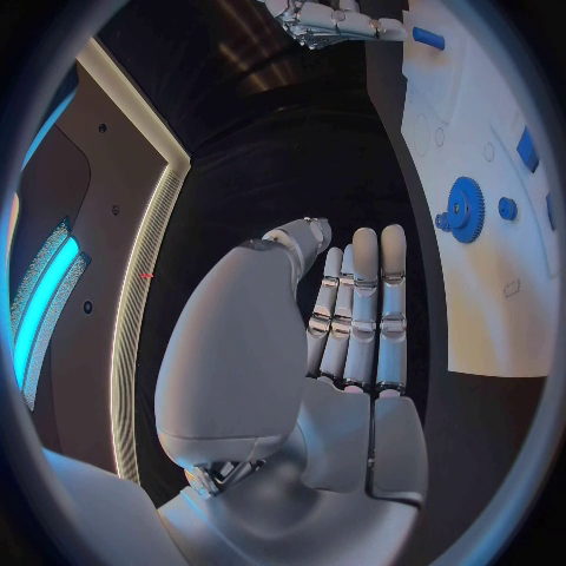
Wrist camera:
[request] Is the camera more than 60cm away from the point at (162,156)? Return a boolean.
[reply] True
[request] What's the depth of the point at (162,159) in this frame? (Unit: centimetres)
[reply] That's 113.2cm.
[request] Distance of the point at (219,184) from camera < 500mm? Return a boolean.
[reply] False
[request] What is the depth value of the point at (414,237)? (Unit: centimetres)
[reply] I'd estimate 50.3cm.
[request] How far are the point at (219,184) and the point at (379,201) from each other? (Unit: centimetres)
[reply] Best guess: 99.1cm.
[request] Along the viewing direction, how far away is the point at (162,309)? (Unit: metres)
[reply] Looks like 0.967m.
